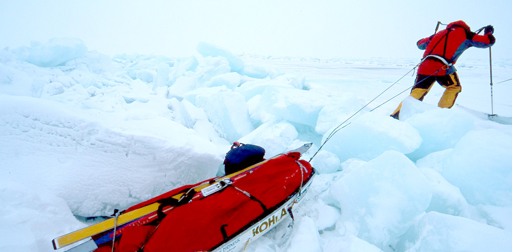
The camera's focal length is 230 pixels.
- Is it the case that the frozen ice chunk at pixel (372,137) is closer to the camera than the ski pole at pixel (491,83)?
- Yes
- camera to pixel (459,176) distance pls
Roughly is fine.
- 1.8 m
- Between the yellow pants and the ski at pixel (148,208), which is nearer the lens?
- The ski
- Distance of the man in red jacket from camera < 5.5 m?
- Yes
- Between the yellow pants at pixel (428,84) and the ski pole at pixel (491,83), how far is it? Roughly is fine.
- 0.9 m
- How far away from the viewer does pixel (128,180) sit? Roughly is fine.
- 1.9 m
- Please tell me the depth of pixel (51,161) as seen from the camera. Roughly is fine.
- 1.7 m
